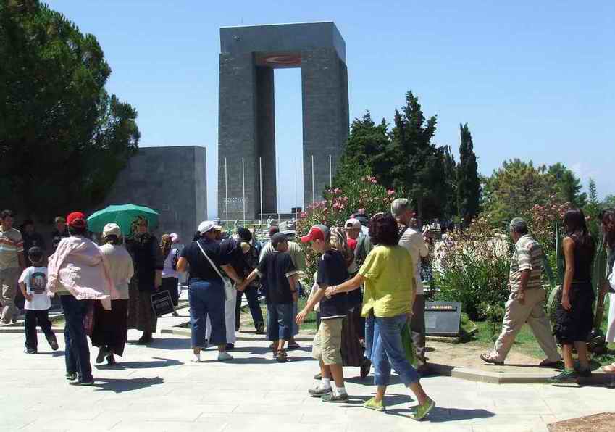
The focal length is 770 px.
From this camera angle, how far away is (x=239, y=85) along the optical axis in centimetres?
5916

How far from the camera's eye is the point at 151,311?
10.6m

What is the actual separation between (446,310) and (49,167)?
47.7ft

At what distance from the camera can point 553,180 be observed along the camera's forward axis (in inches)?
2468

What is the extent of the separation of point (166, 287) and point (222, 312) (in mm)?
5108

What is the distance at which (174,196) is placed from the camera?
22.6m

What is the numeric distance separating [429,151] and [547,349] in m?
46.4

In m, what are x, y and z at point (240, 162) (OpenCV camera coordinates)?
(-5.16, -4.08, 59.03)

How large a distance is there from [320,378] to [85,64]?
1743cm

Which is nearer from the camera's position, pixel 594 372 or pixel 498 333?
pixel 594 372

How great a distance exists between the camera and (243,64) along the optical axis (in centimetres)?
5888

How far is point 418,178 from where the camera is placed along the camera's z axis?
173 ft

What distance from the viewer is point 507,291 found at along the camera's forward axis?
454 inches

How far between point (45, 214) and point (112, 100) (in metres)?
4.19

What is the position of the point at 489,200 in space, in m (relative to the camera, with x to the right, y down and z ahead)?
(15.82, -1.35, 67.00)

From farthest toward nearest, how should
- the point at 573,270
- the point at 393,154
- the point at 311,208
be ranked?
the point at 393,154, the point at 311,208, the point at 573,270

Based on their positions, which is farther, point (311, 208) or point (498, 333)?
point (311, 208)

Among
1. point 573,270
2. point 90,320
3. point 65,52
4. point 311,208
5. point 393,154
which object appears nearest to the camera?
point 573,270

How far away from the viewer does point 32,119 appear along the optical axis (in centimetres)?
1962

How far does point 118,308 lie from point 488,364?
425cm

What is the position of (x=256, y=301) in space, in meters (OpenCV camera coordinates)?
(-0.76, 1.26, 11.34)

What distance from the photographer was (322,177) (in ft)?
189

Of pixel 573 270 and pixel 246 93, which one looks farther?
pixel 246 93
